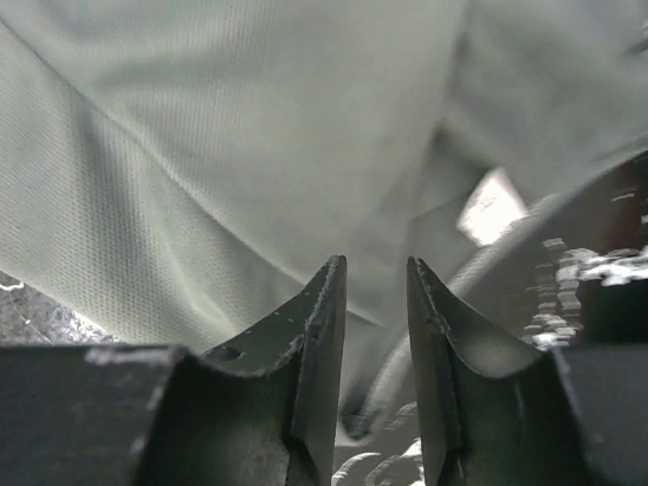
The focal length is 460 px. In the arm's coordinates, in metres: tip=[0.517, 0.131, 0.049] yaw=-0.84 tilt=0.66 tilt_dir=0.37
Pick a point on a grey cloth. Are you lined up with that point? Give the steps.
Grey cloth: pixel (240, 101)
Spot straight below the gripper: (355, 239)
Gap right in the picture ≈ -0.038 m
Gap up in the picture ≈ 0.052 m
Picture right, in the arm's axes = (cos(yaw), sin(yaw)) = (cos(-0.84), sin(-0.84)) = (0.667, -0.745)
Picture up, in the arm's axes = (-sin(yaw), cos(yaw)) = (0.745, 0.667)
Move = gap right × picture right + gap up × picture up = -0.038 × (0.667, -0.745) + 0.052 × (0.745, 0.667) = (0.013, 0.063) m
Target = tip + move = (0.517, 0.131) + (0.013, 0.063) = (0.530, 0.194) m
Length of the move = √(0.013² + 0.063²) = 0.064 m
Lined up (within 0.02 m)? 0.064 ≥ 0.02, so no
